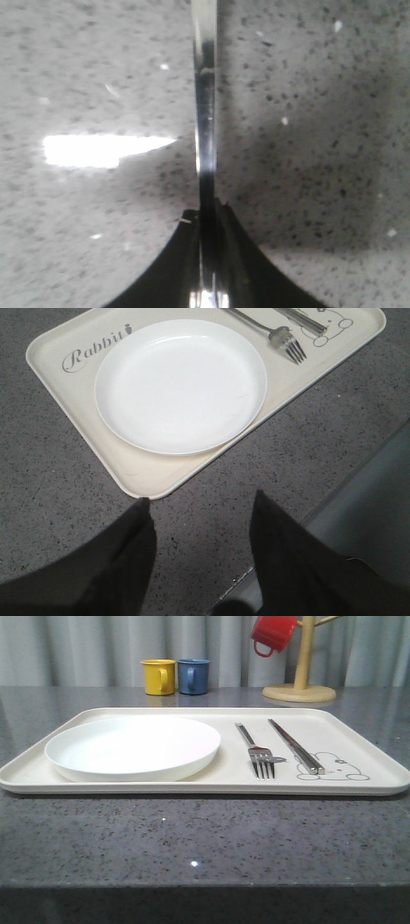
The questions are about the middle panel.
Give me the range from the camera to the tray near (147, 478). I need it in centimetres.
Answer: 30.4
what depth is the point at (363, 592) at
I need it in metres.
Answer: 0.065
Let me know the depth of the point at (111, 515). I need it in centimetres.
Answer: 28.9
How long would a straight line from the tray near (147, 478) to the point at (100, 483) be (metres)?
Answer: 0.046
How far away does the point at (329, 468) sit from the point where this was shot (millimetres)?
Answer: 304
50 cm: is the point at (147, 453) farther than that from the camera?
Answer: no
